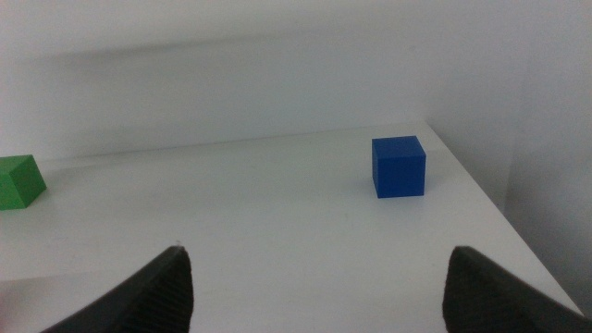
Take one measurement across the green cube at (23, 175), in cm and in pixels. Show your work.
Physical size ≈ 6.8 cm
Edge pixels: (23, 155), (23, 208)
Size in pixels = 208 − 155 = 53 px
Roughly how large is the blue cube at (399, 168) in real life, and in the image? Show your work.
Physical size ≈ 6.8 cm
Edge pixels: (397, 137), (401, 197)
Size in pixels = √((401 − 397)² + (197 − 137)²) = 60 px
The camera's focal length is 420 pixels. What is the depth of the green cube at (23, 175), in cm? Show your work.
Distance from the camera = focal length × physical size ÷ size in pixels = 420 × 6.8 ÷ 53 = 53.9 cm
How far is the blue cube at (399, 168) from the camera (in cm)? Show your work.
Distance from the camera = focal length × physical size ÷ size in pixels = 420 × 6.8 ÷ 60 = 47.6 cm
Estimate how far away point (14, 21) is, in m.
0.554
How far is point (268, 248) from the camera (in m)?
0.408
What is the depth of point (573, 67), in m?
0.509
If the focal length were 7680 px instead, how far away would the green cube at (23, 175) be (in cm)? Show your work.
Distance from the camera = focal length × physical size ÷ size in pixels = 7680 × 6.8 ÷ 53 = 985.4 cm
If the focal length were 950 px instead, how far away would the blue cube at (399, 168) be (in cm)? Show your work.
Distance from the camera = focal length × physical size ÷ size in pixels = 950 × 6.8 ÷ 60 = 107.7 cm
